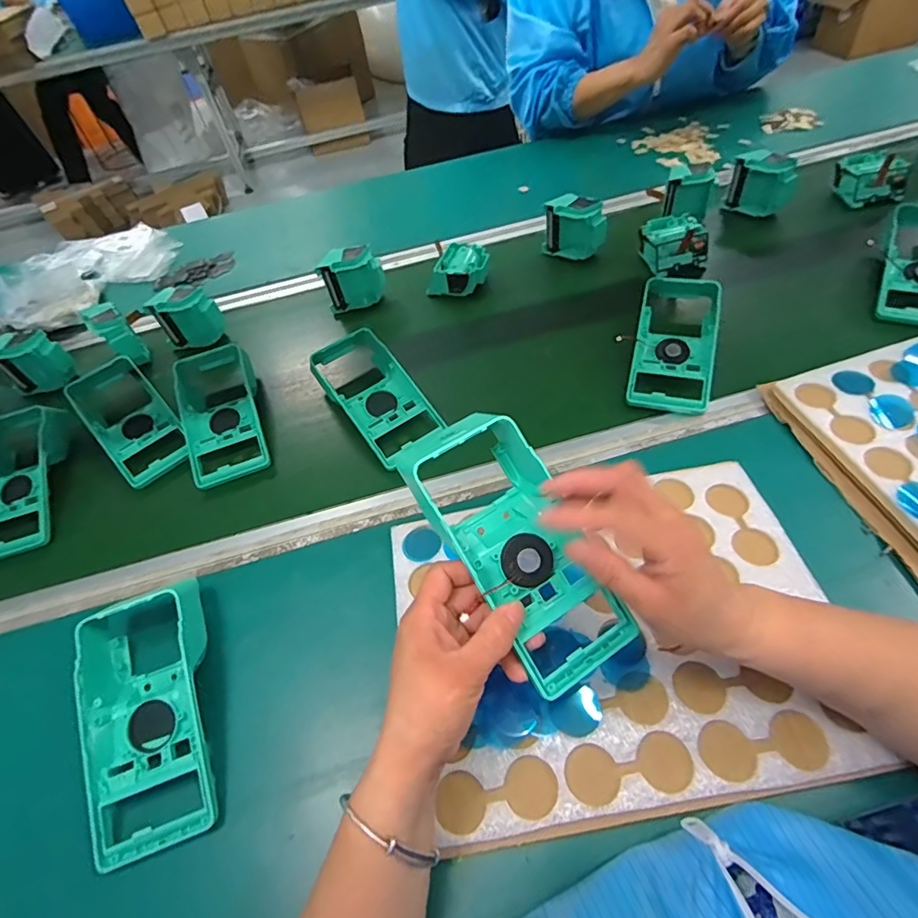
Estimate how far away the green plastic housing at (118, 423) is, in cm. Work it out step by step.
Endpoints: (94, 369), (170, 472)
Actual size ~ 15.0 cm
Apparent size = sqrt((170 - 94)**2 + (472 - 369)**2) = 128 px
Focal length ~ 510 px
Distance = focal length * actual size / apparent size = 510 * 15.0 / 128 = 59.8 cm
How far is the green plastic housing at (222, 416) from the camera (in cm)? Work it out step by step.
Endpoints: (206, 351), (235, 480)
Actual size ~ 15.4 cm
Apparent size = sqrt((235 - 206)**2 + (480 - 351)**2) = 132 px
Distance = focal length * actual size / apparent size = 510 * 15.4 / 132 = 59.5 cm
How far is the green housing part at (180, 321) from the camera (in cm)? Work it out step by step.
Endpoints: (166, 287), (212, 346)
Actual size ~ 10.2 cm
Apparent size = sqrt((212 - 166)**2 + (346 - 287)**2) = 75 px
Distance = focal length * actual size / apparent size = 510 * 10.2 / 75 = 69.4 cm
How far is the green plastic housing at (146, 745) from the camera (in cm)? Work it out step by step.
Endpoints: (136, 598), (153, 854)
Actual size ~ 19.3 cm
Apparent size = sqrt((153 - 136)**2 + (854 - 598)**2) = 257 px
Distance = focal length * actual size / apparent size = 510 * 19.3 / 257 = 38.3 cm
